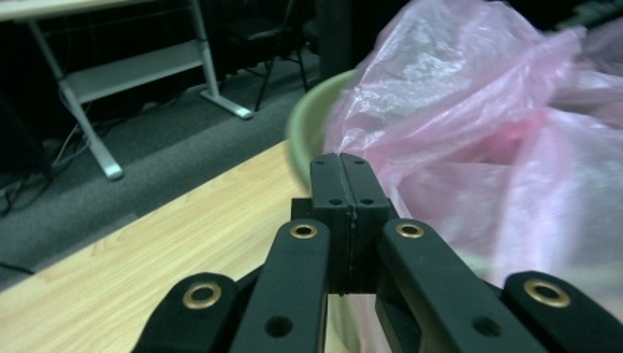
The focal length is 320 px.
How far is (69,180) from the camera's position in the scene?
4.923ft

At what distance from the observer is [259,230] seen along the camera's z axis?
391 mm

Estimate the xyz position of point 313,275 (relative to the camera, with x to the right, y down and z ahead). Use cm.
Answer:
(0.0, 1.9, 6.0)

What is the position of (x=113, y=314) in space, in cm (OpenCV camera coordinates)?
(-19.5, 13.5, 31.1)

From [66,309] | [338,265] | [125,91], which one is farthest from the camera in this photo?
[125,91]

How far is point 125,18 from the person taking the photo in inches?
65.36

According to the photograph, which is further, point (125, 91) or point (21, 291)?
point (125, 91)

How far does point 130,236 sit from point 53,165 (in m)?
1.606

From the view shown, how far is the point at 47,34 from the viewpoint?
56.67 inches

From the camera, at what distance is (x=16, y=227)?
50.30 inches

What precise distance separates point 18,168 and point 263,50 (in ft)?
5.071

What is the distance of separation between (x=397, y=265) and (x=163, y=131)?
1987 mm

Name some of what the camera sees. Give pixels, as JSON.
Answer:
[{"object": "bag", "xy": [470, 133]}]

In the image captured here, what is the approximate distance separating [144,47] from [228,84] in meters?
0.620

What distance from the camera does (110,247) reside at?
1.229ft

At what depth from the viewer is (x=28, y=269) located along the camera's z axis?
3.686 ft

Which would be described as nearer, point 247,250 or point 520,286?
point 520,286

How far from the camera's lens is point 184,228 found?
396 millimetres
